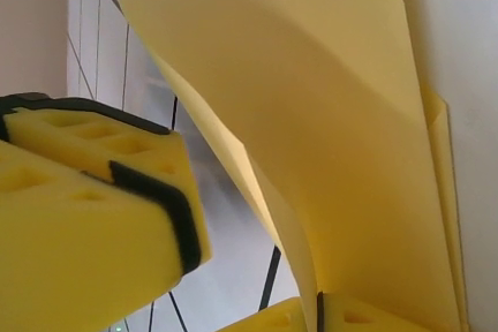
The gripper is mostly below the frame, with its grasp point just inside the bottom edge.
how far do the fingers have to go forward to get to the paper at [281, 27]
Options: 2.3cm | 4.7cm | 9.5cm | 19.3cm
4.7cm
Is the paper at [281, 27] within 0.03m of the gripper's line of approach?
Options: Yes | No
No
